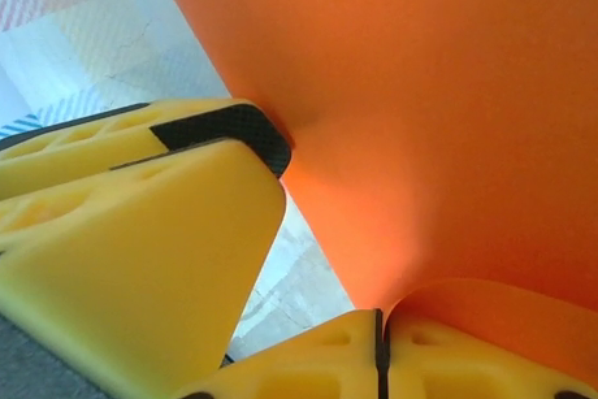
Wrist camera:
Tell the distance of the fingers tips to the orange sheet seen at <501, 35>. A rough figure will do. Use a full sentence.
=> The orange sheet seen at <501, 35> sits 6 centimeters from the gripper's fingertips.
